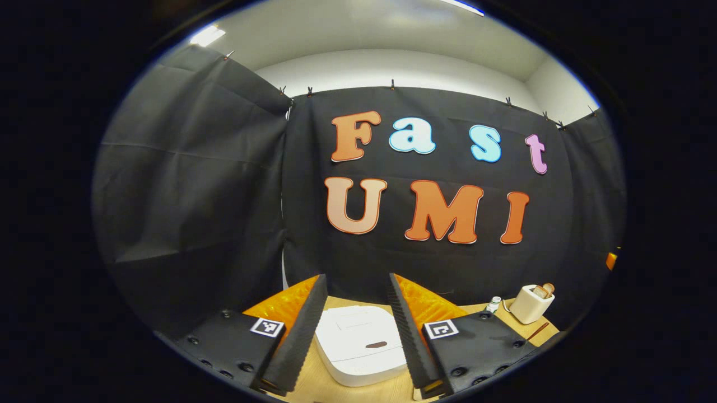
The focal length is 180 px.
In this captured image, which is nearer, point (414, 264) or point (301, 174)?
point (414, 264)

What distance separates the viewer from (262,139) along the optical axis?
32.74 inches

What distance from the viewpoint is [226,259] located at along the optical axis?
0.594m

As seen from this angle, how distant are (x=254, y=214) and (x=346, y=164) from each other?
551 mm

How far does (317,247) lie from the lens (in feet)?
3.306

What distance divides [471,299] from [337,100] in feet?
4.917

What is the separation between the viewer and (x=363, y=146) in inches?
34.19

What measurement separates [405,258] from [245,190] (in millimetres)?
852

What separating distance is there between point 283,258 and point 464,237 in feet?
3.347

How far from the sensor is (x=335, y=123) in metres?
0.895

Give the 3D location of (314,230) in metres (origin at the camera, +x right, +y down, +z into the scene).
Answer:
(-0.250, 0.190, 1.010)

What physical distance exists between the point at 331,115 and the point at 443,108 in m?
0.619

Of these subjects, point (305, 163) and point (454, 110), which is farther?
point (305, 163)

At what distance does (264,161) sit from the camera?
2.798 feet

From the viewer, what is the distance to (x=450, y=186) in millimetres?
730

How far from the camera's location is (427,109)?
2.474 feet

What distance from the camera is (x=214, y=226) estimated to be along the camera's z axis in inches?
21.80

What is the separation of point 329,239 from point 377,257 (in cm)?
27.3

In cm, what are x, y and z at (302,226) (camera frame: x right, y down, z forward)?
(-32.1, 16.6, 100.8)

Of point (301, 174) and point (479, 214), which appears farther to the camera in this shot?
point (301, 174)

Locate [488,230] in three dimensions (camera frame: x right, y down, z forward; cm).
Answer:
(62.8, 15.7, 68.4)
